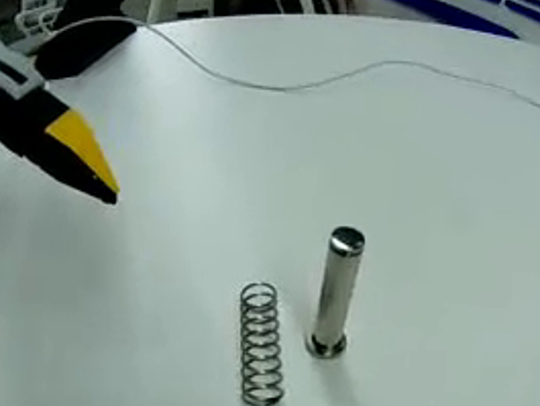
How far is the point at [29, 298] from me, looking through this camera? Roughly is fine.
19 cm
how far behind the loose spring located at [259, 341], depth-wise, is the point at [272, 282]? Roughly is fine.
3 cm
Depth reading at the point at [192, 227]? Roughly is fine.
23 cm
